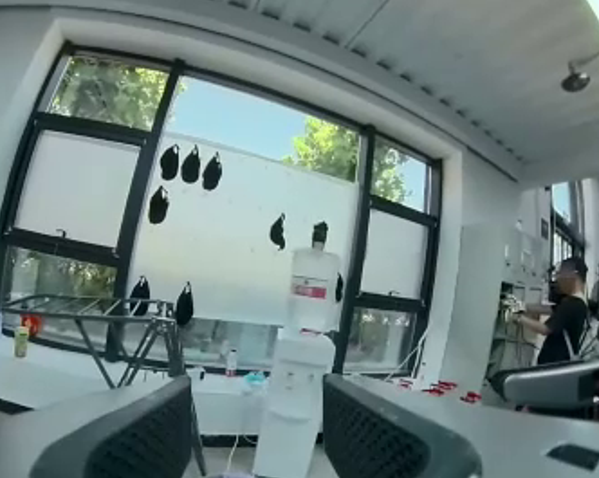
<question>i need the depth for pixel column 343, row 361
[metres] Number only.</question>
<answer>2.085</answer>
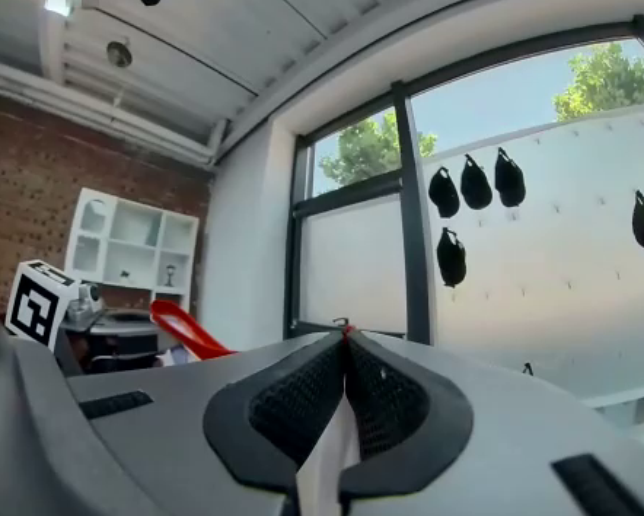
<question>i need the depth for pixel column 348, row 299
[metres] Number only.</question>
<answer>1.252</answer>
